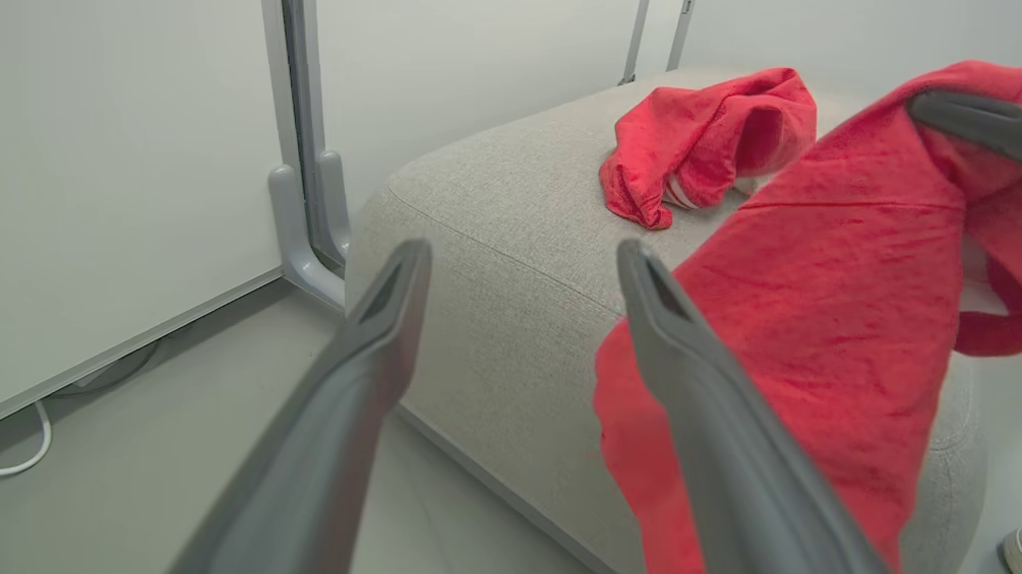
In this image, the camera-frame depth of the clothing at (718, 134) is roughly 39.8 cm.
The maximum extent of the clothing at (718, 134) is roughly 21.1 cm.
